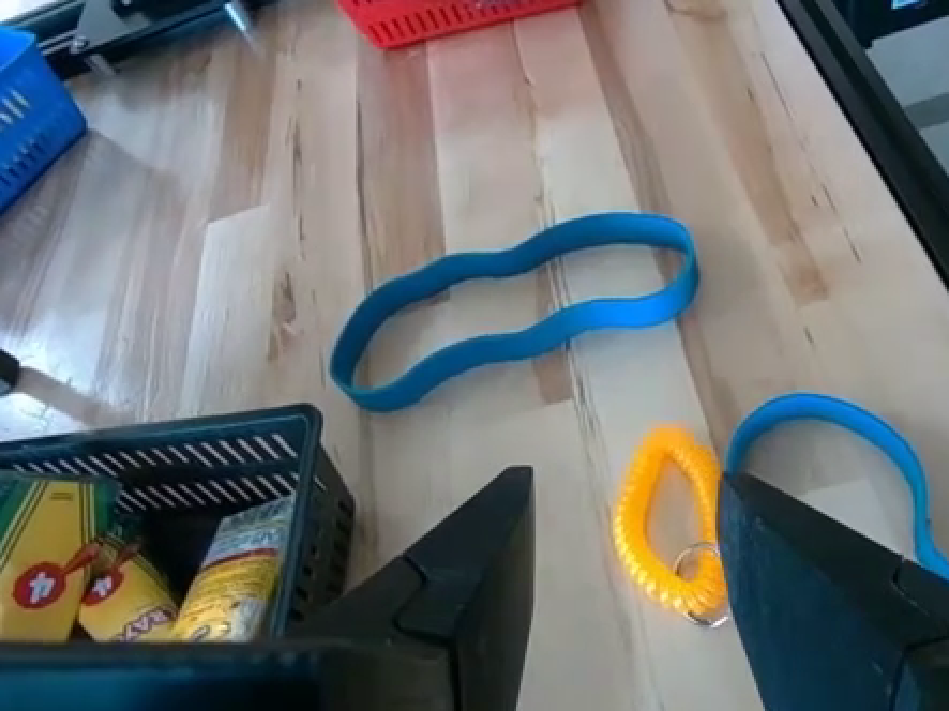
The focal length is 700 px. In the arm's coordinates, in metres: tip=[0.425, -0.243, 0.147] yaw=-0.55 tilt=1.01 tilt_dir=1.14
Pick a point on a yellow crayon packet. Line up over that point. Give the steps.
Yellow crayon packet: at (125, 602)
Going straight down, the gripper lands at: (673, 699)
Gap right in the image ≈ -0.179 m
Gap up in the image ≈ 0.033 m
Image right, in the arm's axes = (cos(yaw), sin(yaw)) = (cos(-0.55), sin(-0.55)) = (0.853, -0.523)
Image up, in the arm's axes = (-sin(yaw), cos(yaw)) = (0.523, 0.853)
Move = gap right · image right + gap up · image up = -0.179 · (0.853, -0.523) + 0.033 · (0.523, 0.853) = (-0.135, 0.122) m
New position = tip + move = (0.425, -0.243) + (-0.135, 0.122) = (0.290, -0.121) m
Length of the move = √((-0.135)² + 0.122²) = 0.182 m
Lined up before the move (within 0.02 m)? 0.182 ≥ 0.02, so no
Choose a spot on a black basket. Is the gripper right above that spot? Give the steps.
Black basket: at (202, 467)
Going straight down, the gripper lands at: (673, 699)
Gap right in the image ≈ -0.156 m
Gap up in the image ≈ 0.076 m
Image right, in the arm's axes = (cos(yaw), sin(yaw)) = (cos(-0.55), sin(-0.55)) = (0.853, -0.523)
Image up, in the arm's axes = (-sin(yaw), cos(yaw)) = (0.523, 0.853)
Move = gap right · image right + gap up · image up = -0.156 · (0.853, -0.523) + 0.076 · (0.523, 0.853) = (-0.093, 0.146) m
New position = tip + move = (0.425, -0.243) + (-0.093, 0.146) = (0.332, -0.097) m
Length of the move = √((-0.093)² + 0.146²) = 0.173 m
Lined up (within 0.02 m)? 0.173 ≥ 0.02, so no
